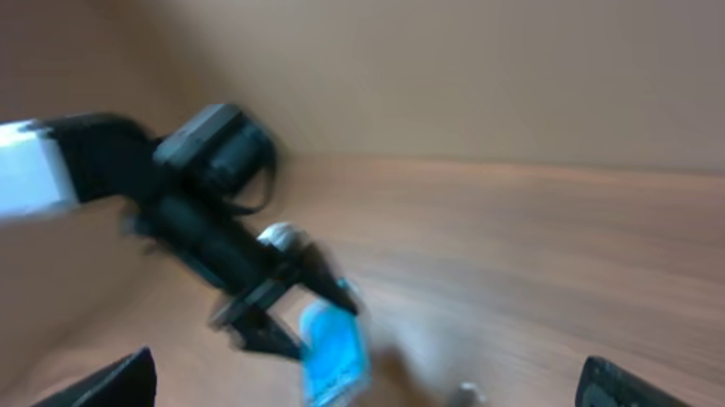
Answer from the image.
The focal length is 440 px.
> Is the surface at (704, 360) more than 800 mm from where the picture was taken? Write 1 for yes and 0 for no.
0
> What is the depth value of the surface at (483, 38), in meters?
0.507
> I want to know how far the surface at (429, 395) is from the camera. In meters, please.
0.405
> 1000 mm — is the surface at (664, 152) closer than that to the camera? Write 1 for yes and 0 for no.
1
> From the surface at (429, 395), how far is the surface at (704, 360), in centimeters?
22.2
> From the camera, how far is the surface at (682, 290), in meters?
0.371
